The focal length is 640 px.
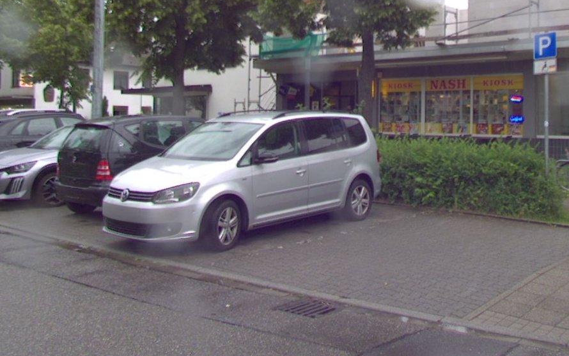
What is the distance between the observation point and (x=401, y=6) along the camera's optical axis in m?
15.9

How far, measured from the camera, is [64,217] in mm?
10554

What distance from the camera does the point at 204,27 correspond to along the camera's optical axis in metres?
24.4

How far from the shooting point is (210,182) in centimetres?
761

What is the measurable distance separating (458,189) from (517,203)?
1003 mm

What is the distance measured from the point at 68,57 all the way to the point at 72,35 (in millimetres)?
1357

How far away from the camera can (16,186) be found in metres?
11.3

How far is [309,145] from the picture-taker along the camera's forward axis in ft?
29.1

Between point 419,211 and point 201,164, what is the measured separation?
433cm

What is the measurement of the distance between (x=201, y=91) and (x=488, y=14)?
64.9 feet

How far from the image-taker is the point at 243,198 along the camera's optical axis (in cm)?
795

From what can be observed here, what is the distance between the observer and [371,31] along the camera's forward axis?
1637 cm

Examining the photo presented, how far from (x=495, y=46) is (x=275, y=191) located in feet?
45.0

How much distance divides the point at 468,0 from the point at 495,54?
2.55 metres

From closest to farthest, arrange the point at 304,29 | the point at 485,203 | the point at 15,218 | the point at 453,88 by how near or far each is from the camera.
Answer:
the point at 485,203, the point at 15,218, the point at 304,29, the point at 453,88

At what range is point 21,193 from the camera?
1129 centimetres

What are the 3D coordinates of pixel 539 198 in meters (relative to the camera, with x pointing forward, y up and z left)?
(9.74, -0.32, -3.97)

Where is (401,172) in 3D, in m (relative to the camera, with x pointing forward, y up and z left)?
(10.99, 0.09, -2.03)

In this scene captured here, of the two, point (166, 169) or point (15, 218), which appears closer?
point (166, 169)

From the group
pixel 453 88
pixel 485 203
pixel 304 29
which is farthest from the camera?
pixel 453 88

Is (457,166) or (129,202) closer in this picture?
(129,202)

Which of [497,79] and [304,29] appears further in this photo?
[497,79]

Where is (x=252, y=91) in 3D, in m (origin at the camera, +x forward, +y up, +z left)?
(34.80, 4.57, 1.72)
